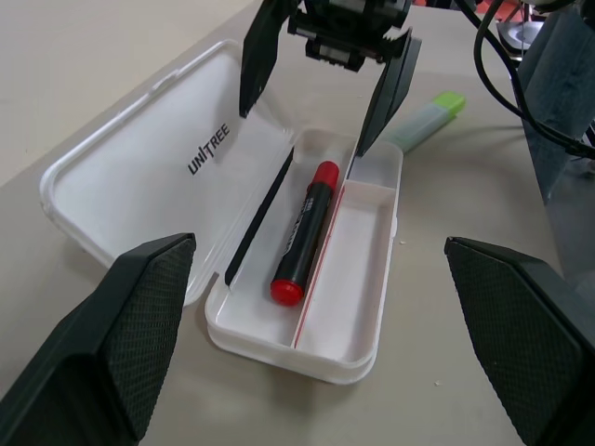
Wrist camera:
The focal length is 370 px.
Estimate the distance from the camera to the point at (116, 283). Answer: Along the camera's viewing axis, the point at (116, 283) is 68 mm out.
what depth is the point at (363, 274) at Answer: The photo places the point at (363, 274) at a depth of 204 mm.
From the camera, how far is the point at (507, 271)? Answer: Along the camera's viewing axis, the point at (507, 271) is 74 mm out.
